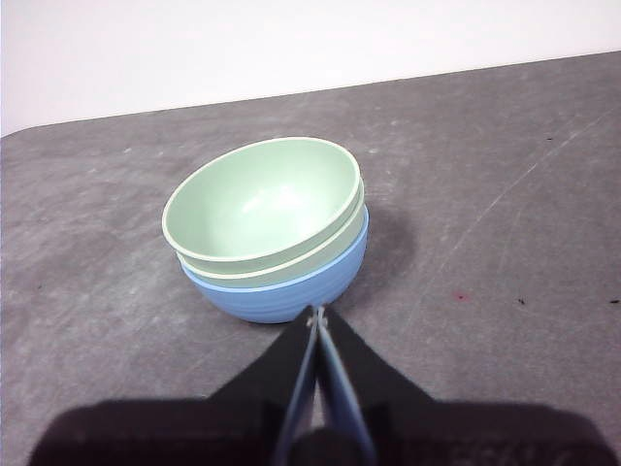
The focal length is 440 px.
(1) I'd like the distance from the camera to the top green bowl near <265, 199>.
Solution: Approximately 37.1 centimetres
(2) Could you estimate how far pixel <553, 25> is from the camera?
Solution: Approximately 63.5 centimetres
(3) Depth to pixel <249, 360>, please.
Solution: Approximately 28.7 centimetres
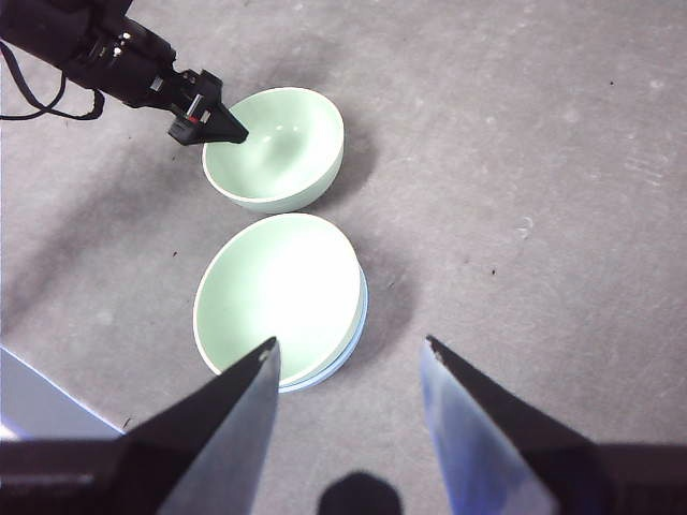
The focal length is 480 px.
(4) I'd like the distance from the camera to pixel <481, 488>.
Solution: Approximately 9.1 centimetres
(5) Could you estimate how far pixel <332, 475> is from the camera?
Solution: Approximately 35.6 centimetres
(6) Depth to the nested green bowl near <279, 295>, please.
Solution: Approximately 41.2 centimetres
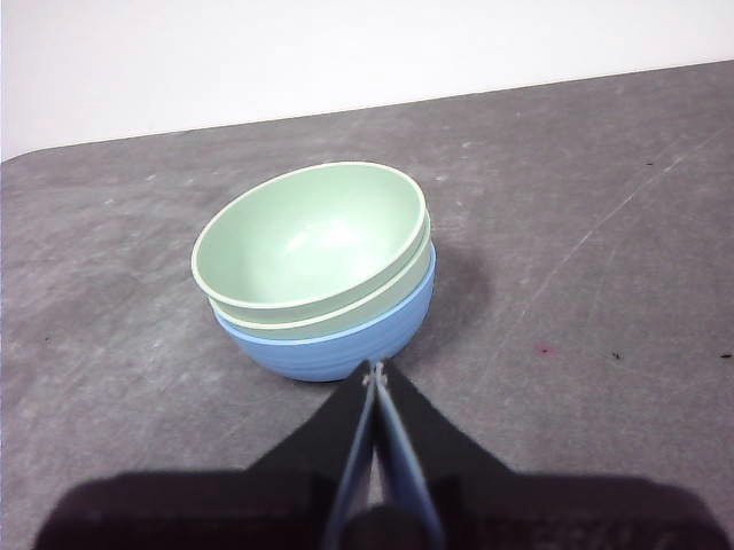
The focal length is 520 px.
(7) I'd like the distance from the camera to the blue bowl near <332, 344>.
Solution: Approximately 26.0 centimetres
(8) Could you estimate how far pixel <702, 109> is from the camera?
Solution: Approximately 52.7 centimetres
(9) Depth to pixel <216, 261>, please.
Solution: Approximately 30.8 centimetres
